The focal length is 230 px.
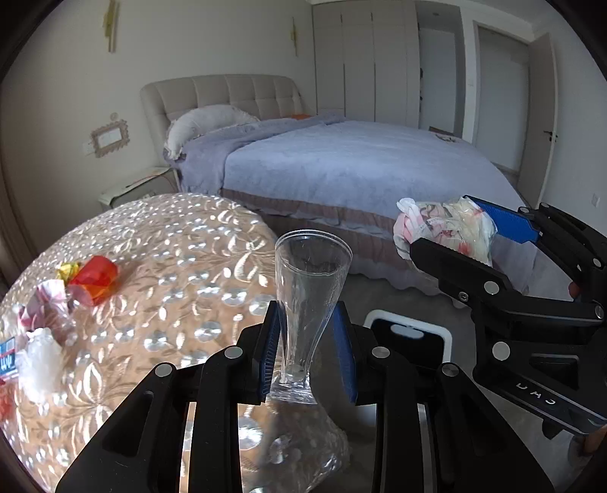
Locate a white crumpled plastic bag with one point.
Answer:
(37, 360)

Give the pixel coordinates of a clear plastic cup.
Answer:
(309, 303)

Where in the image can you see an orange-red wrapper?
(95, 278)

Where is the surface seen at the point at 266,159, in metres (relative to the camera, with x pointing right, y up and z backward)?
(-0.161, 0.401, -0.927)

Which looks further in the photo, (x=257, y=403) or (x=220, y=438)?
(x=257, y=403)

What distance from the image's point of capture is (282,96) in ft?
7.084

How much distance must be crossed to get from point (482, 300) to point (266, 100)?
2.520 m

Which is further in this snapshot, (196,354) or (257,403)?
(196,354)

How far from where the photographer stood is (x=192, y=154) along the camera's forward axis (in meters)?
1.110

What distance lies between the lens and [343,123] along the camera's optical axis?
187.9cm

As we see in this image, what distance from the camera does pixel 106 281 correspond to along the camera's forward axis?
214mm

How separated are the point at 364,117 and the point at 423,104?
128.0 centimetres

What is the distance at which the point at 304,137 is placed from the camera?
117.5 centimetres

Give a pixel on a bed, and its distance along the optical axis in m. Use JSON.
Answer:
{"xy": [341, 166], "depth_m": 0.785}

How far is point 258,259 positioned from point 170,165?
1365mm

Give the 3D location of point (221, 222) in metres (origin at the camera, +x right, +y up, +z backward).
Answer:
(-0.130, 0.048, -0.347)

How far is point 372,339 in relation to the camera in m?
0.087

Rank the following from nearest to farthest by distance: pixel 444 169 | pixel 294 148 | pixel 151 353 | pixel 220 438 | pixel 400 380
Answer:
pixel 220 438, pixel 400 380, pixel 151 353, pixel 444 169, pixel 294 148

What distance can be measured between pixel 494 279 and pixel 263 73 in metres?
2.698

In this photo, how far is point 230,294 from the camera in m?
0.225

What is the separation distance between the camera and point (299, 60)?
229.7 cm
